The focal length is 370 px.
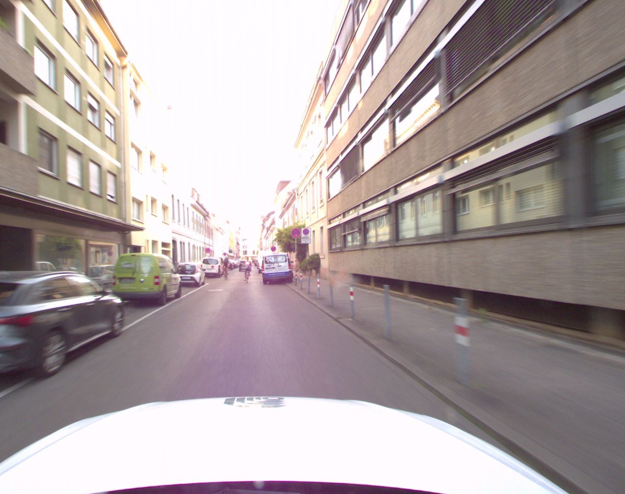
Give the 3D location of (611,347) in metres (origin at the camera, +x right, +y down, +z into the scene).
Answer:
(4.04, 1.39, 5.89)

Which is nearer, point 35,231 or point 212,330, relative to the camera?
point 212,330

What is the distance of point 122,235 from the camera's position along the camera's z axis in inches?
702

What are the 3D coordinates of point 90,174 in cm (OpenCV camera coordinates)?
(-954, -308, 1439)

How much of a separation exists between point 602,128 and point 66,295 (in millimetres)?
8096

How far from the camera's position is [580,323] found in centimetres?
653

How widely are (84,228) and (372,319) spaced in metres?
11.8

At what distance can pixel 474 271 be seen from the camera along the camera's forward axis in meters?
8.52

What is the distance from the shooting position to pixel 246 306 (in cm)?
1131

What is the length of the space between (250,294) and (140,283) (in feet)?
16.6

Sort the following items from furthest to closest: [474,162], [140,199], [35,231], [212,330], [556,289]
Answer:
[140,199] > [35,231] > [474,162] > [212,330] > [556,289]

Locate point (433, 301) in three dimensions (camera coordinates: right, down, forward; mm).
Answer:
(3263, 1531, 11085)

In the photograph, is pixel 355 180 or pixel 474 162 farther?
pixel 355 180

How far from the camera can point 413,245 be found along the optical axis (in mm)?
11406

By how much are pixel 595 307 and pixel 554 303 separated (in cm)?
77

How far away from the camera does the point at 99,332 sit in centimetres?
618

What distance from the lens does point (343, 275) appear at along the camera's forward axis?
21338 mm

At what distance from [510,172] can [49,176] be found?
512 inches

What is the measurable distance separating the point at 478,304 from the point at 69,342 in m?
8.39

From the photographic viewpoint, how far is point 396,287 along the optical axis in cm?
1362

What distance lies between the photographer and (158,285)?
1168cm

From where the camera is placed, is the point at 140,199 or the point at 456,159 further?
the point at 140,199

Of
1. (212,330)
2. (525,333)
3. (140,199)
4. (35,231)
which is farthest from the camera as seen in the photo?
(140,199)
